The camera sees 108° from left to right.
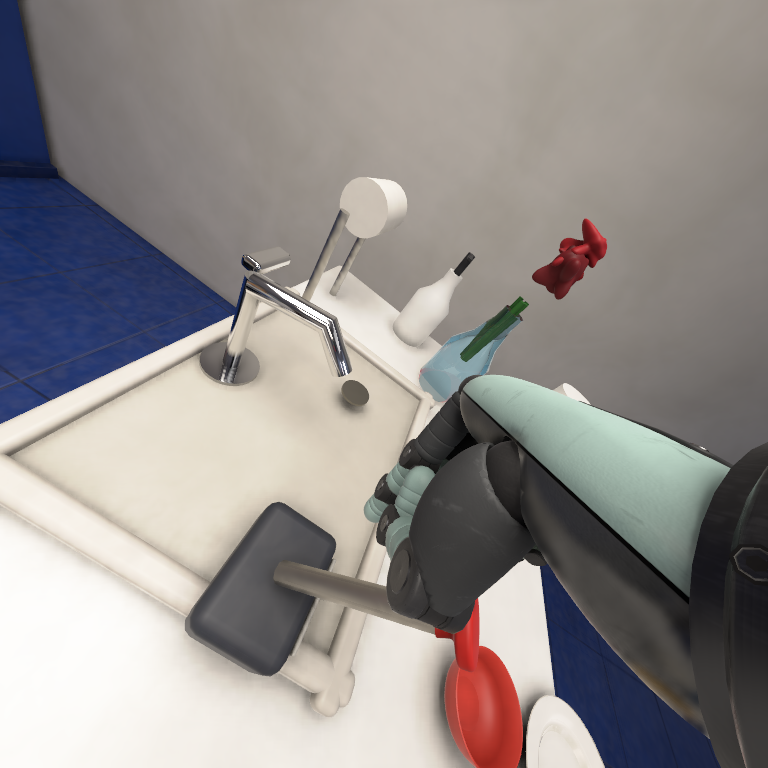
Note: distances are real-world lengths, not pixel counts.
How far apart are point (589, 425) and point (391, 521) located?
86 mm

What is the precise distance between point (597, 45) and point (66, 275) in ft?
7.336

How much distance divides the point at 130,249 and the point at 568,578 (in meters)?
2.306

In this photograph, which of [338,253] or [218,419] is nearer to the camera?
[218,419]

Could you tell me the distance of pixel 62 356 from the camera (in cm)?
111.3

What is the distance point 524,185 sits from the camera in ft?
3.314

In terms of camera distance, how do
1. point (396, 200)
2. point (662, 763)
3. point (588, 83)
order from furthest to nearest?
point (662, 763), point (588, 83), point (396, 200)

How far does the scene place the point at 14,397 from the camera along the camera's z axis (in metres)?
0.966

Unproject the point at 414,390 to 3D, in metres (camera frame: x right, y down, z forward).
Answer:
(0.076, 0.016, 0.688)

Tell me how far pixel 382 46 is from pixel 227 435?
4.409 feet

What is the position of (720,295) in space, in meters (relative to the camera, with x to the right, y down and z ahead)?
(1.223, -0.322, 1.004)

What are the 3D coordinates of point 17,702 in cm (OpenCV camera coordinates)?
(-28.6, 24.8, 21.5)

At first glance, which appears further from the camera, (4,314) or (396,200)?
(4,314)

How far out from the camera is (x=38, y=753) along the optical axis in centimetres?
20.8

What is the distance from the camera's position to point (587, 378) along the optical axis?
1313mm

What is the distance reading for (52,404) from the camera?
1.000ft

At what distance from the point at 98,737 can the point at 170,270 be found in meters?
2.031

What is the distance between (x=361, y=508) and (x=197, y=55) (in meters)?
1.803

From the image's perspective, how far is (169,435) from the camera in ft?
1.180

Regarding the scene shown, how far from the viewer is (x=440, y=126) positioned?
995 millimetres

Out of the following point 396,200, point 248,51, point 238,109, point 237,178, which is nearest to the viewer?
point 396,200

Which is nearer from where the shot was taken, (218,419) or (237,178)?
(218,419)

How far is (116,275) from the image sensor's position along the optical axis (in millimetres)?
1454
